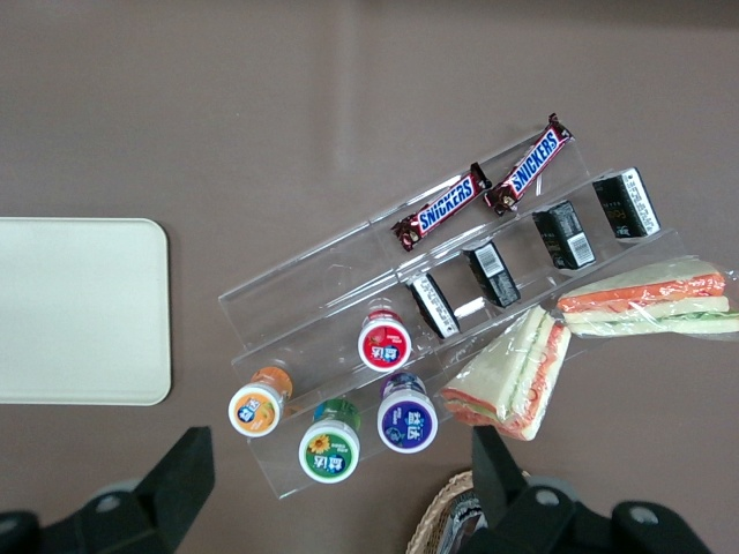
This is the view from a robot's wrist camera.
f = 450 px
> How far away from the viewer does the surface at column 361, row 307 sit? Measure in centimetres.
62.6 centimetres or so.
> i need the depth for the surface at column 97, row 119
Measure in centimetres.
Roughly 61.3 centimetres.
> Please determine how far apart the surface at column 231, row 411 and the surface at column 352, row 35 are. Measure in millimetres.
approx 504 millimetres
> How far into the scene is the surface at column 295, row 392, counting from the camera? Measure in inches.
I'd say 25.0 inches.
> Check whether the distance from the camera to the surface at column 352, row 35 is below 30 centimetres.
Nope
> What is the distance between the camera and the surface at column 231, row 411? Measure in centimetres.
Maybe 46.7 centimetres.
